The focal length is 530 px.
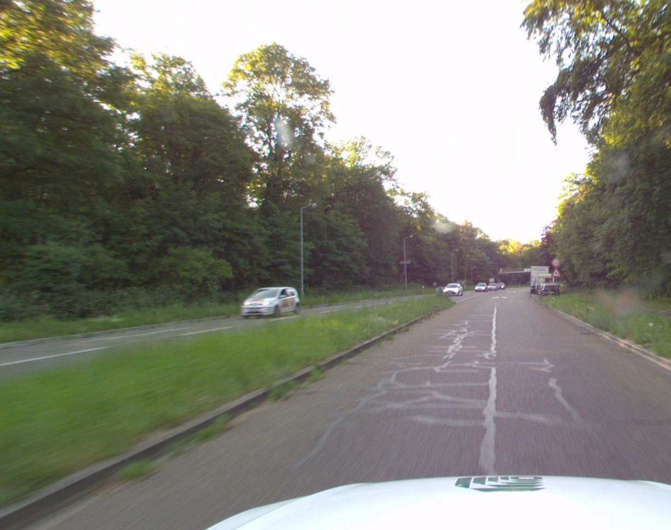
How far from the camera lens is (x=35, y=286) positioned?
27.5 m

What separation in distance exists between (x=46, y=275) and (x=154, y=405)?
23686 millimetres

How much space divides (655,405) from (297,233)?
46251 mm

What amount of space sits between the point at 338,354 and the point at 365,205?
59.3m

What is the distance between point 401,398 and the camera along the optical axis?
715 centimetres

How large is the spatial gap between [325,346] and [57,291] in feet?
65.5

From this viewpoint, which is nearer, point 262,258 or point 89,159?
point 89,159

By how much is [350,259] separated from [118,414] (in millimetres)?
53189

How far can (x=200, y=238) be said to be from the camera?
40.3 m

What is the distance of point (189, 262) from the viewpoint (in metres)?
36.1

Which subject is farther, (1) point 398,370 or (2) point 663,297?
(2) point 663,297

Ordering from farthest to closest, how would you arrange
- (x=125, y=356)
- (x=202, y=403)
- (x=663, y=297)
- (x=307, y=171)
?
1. (x=307, y=171)
2. (x=663, y=297)
3. (x=125, y=356)
4. (x=202, y=403)

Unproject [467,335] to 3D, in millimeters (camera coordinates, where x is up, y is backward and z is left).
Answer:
(-2069, -15239, -3876)

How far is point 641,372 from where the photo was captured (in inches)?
304

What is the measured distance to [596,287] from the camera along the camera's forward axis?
50633mm

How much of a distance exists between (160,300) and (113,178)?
23.5ft

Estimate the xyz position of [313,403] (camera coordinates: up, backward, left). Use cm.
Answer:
(-176, -719, 21)

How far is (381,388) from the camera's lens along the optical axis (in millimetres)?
7929

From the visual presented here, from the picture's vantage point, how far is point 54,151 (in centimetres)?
2993

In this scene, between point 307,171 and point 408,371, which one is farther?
point 307,171

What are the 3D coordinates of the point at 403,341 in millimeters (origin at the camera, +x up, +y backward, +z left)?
(-2027, -14357, -1883)

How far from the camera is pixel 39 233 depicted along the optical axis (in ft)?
99.1

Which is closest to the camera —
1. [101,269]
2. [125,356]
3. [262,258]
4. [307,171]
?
[125,356]
